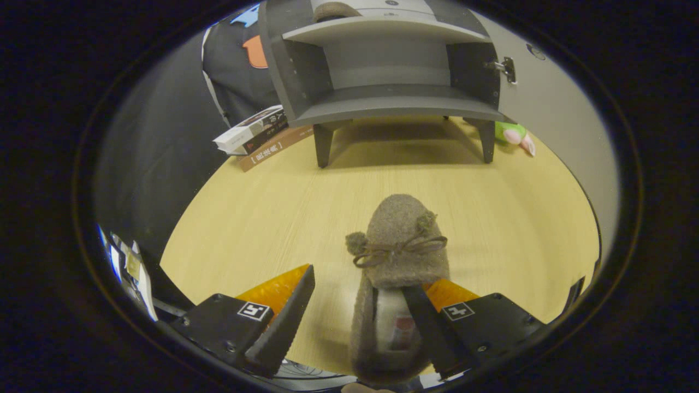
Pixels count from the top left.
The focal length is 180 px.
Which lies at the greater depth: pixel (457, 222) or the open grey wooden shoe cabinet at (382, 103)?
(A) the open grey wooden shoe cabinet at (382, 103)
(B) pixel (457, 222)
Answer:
(A)
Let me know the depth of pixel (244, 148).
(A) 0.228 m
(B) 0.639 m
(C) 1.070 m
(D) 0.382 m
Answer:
(D)
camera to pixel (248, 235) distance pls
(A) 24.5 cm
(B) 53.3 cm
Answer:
(A)
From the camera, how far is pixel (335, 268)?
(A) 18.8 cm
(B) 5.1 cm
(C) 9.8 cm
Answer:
(A)
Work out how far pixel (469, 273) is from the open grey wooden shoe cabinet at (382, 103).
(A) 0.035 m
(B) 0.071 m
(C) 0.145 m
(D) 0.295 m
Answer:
(D)
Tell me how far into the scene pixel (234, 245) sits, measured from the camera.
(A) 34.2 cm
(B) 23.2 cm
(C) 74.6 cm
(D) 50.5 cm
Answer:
(B)
